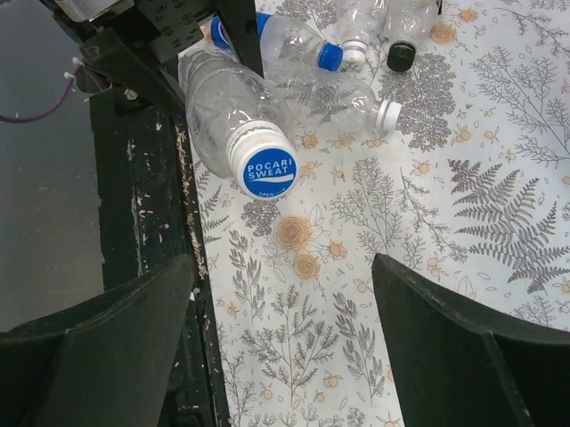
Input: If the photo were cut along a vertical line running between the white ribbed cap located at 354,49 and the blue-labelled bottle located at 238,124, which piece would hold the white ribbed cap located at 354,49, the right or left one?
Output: Right
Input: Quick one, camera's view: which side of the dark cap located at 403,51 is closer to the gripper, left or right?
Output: Left
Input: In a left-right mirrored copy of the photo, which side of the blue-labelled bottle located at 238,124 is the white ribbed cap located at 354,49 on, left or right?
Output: Left
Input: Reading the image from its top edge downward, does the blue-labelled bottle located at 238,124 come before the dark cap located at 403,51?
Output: No
